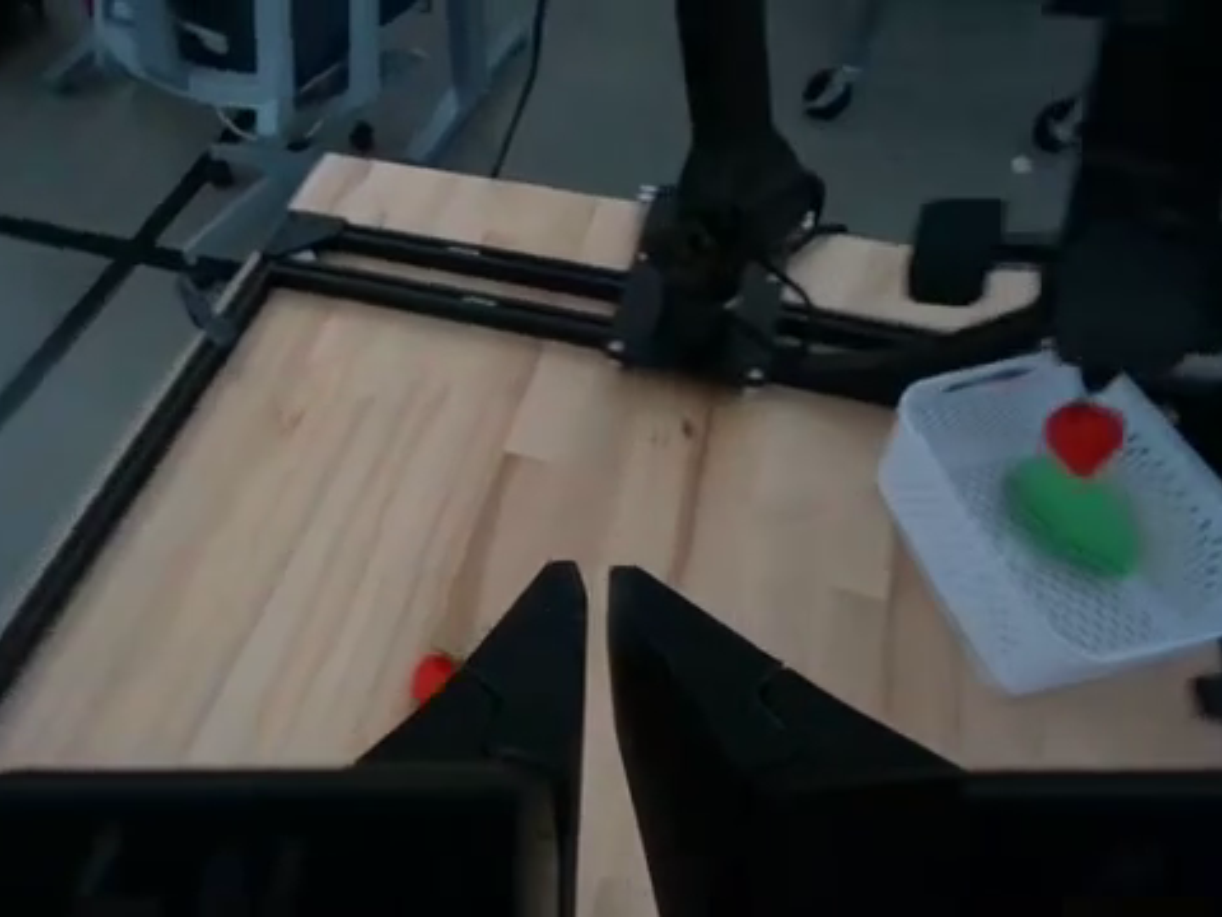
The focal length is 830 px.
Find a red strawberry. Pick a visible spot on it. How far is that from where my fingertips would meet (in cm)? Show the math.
Where the fingertips would meet: pixel (594, 610), depth: about 11.0 cm
Red strawberry: pixel (1085, 424), depth: about 49.9 cm
Ahead = object depth - fingertip depth = 49.9 - 11.0 = 38.9 cm
Right of the fingertips: about 33.7 cm
Down from the fingertips: about -4.5 cm
Total distance = sqrt(ahead^2 + right^2 + down^2) = sqrt(38.9^2 + 33.7^2 + (-4.5)^2) = 51.7 cm
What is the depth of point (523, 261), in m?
0.727
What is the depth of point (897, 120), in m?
2.240
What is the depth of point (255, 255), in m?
0.741
